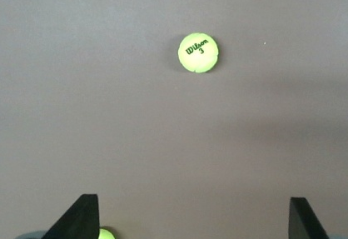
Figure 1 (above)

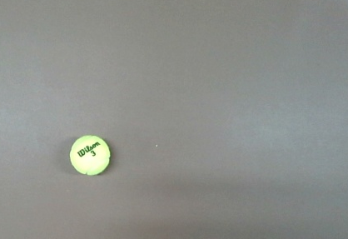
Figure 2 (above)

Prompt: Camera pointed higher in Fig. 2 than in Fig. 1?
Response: yes

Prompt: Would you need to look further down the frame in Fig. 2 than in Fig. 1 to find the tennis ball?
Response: yes

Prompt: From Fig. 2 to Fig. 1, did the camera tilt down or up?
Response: down

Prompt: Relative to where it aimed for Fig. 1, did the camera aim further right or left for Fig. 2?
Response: right

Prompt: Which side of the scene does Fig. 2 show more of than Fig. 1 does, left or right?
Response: right

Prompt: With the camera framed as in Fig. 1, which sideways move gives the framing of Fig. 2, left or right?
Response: right

